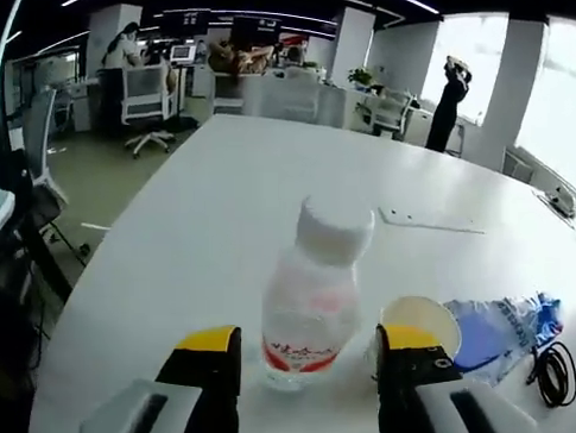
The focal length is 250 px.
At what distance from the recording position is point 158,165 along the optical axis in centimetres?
204.0

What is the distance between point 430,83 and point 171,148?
13.574 ft

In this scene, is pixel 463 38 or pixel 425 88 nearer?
pixel 463 38

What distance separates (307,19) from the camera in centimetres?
450.5

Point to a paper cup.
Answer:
(422, 322)

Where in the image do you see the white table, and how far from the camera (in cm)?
(242, 196), 42.4 cm

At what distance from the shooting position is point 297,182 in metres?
0.492

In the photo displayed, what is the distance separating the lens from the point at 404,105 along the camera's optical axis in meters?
2.783

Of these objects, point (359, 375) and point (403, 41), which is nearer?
point (359, 375)

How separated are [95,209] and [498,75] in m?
4.354

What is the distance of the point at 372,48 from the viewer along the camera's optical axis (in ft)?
15.958

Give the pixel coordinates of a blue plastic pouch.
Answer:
[504,322]

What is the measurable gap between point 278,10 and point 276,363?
6294 mm

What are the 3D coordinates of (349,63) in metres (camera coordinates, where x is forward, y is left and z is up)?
(4.863, -1.343, 3.510)

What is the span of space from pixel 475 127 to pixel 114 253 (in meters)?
3.608

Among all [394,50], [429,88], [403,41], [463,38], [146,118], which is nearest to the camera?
[146,118]

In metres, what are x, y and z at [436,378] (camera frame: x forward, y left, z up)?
(0.057, -0.046, -0.052)

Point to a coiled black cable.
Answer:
(555, 372)

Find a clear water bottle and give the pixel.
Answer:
[314, 297]

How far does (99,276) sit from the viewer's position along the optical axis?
9.38 inches

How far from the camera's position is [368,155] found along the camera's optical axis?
2.327 ft

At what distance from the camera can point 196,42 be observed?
2.453m
